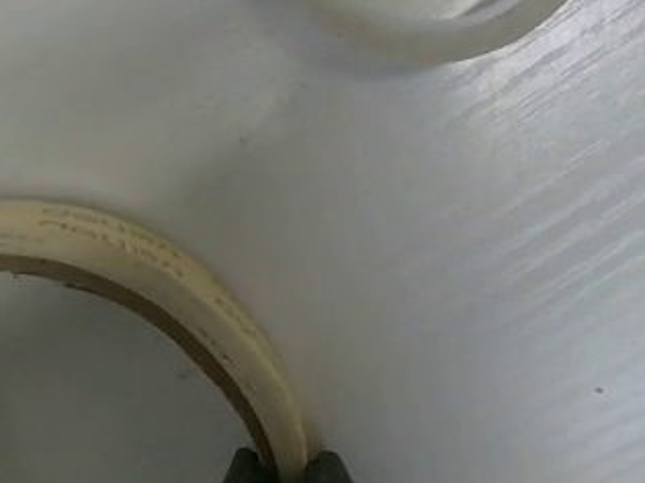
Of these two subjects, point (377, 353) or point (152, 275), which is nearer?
point (152, 275)

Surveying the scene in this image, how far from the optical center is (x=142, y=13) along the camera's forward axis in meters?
0.134

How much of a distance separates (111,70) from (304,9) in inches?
1.30

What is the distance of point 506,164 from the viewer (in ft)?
0.450

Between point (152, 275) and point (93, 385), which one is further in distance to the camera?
point (93, 385)

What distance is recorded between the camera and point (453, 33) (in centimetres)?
13.3

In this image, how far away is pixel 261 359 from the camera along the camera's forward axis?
0.430ft

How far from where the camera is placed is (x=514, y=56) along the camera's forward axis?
134 mm

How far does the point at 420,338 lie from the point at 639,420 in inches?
1.70

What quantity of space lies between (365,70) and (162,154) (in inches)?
1.43

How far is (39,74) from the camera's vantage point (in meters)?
0.136

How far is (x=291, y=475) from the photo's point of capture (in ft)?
0.441

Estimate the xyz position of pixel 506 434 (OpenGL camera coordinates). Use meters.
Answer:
(0.034, -0.036, -0.146)

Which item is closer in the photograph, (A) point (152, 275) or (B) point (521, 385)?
(A) point (152, 275)

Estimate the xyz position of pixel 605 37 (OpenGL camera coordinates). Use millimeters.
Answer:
(45, 32, -133)

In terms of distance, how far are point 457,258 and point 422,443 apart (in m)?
0.035

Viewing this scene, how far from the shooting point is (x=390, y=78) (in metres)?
0.135

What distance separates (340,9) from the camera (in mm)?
133

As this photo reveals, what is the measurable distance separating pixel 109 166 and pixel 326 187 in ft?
0.121

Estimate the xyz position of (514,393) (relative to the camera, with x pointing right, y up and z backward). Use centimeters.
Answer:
(3.5, -2.8, -14.4)
